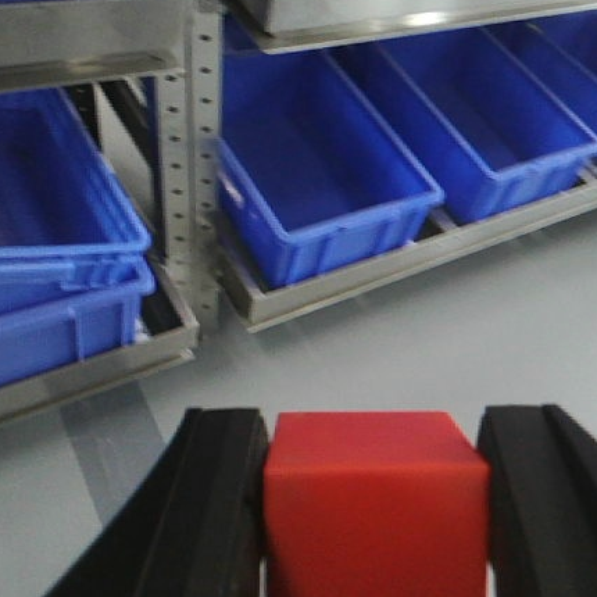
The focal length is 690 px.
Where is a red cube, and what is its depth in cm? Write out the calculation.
Location: (376, 508)
Edges: (265, 517), (488, 517)
Span in pixels = 488 - 265 = 223 px
True span ~ 3.3 cm
Depth = focal length * true span / span in pixels = 690 * 3.3 / 223 = 10.2 cm
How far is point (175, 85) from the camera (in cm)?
100.6
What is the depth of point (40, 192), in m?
1.15
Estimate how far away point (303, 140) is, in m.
1.54
